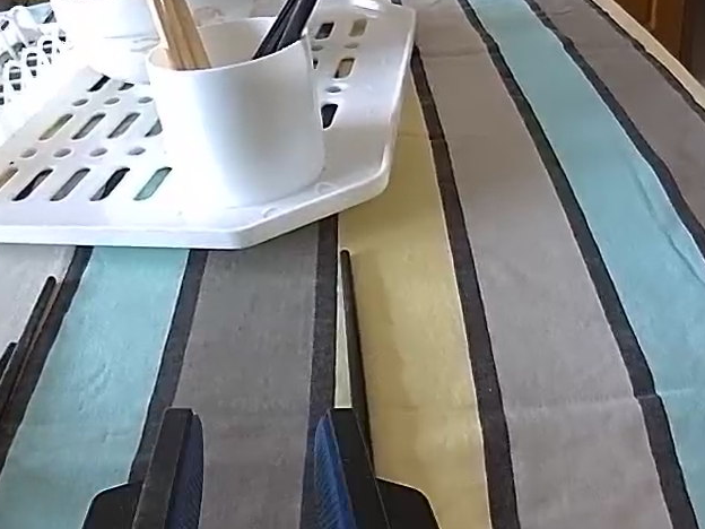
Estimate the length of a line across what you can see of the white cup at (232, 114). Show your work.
Physical span ≈ 6.2 cm
Edge pixels: (162, 126), (316, 100)
Span in pixels = √((316 − 162)² + (126 − 100)²) = 156 px
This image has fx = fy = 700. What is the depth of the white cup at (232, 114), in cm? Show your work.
Distance from the camera = focal length × physical span / span in pixels = 700 × 6.2 / 156 = 27.8 cm
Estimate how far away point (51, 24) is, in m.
0.553
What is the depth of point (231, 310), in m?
0.253
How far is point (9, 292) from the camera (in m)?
0.281
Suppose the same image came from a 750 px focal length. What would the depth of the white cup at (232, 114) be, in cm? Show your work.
Distance from the camera = focal length × physical span / span in pixels = 750 × 6.2 / 156 = 29.8 cm
